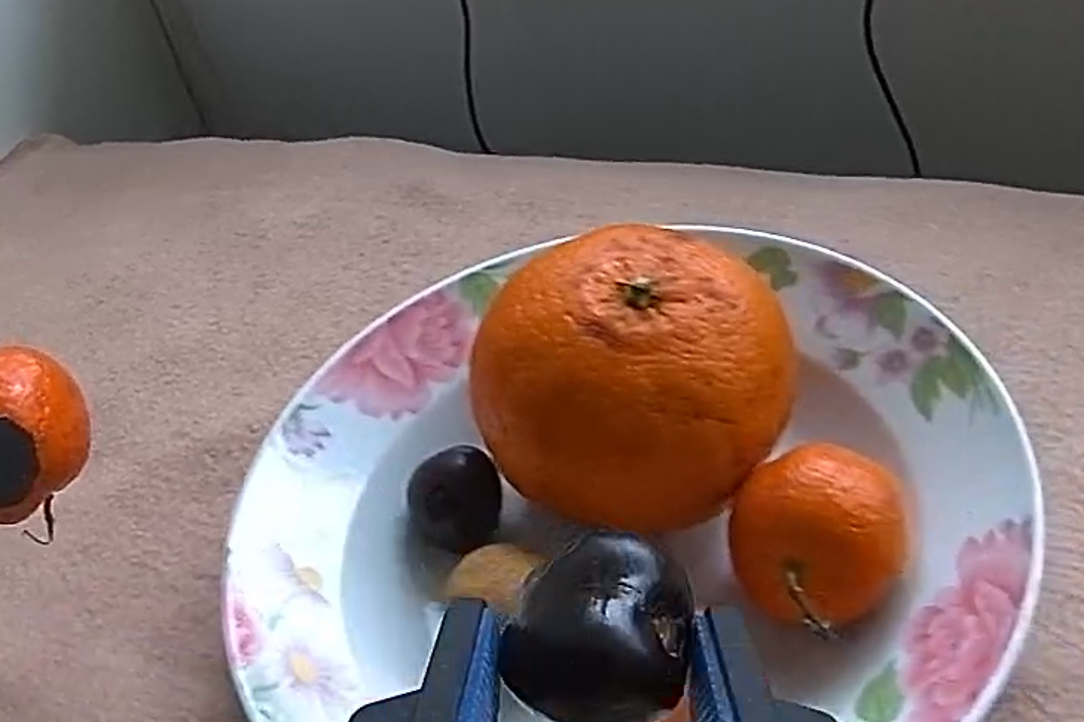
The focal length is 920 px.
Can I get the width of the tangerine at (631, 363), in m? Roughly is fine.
0.07 m
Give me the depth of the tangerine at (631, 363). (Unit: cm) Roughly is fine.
18 cm
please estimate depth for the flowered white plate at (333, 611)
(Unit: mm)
194 mm
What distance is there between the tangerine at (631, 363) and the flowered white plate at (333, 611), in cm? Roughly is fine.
9 cm
